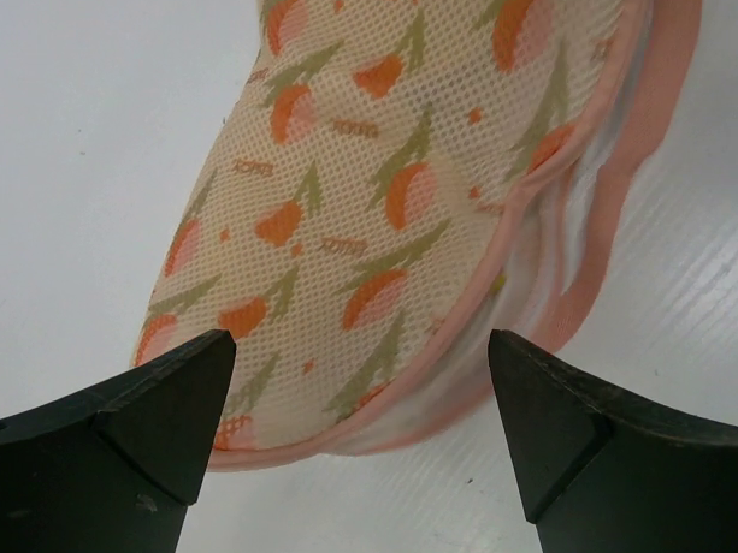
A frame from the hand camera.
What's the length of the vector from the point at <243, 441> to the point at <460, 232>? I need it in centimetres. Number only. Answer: 11.3
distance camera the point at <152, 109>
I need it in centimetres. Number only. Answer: 28.0
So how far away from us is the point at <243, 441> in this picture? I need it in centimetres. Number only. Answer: 17.7
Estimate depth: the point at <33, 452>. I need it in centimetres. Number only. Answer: 6.6
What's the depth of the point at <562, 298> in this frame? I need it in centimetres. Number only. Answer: 20.7
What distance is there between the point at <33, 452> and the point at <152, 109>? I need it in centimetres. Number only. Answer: 25.9
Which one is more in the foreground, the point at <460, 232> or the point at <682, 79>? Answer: point at <460, 232>
